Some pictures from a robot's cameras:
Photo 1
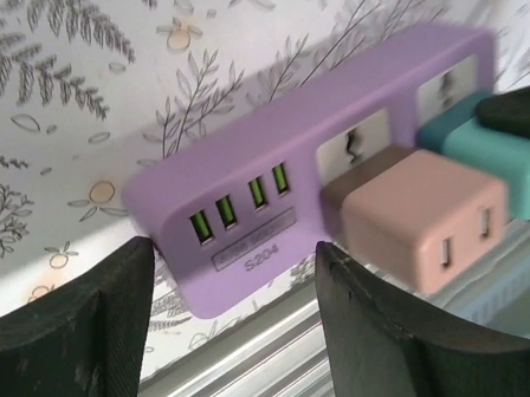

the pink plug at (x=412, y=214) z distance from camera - 138 millimetres.
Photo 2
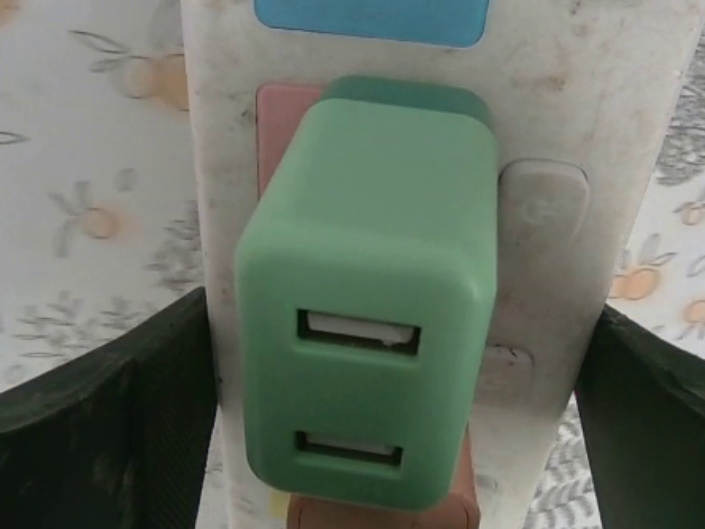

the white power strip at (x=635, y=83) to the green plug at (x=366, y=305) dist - 60 millimetres.
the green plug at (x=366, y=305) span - 50 millimetres.
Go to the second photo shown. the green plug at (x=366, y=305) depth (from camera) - 59 millimetres.
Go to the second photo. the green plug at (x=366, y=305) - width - 25 millimetres.
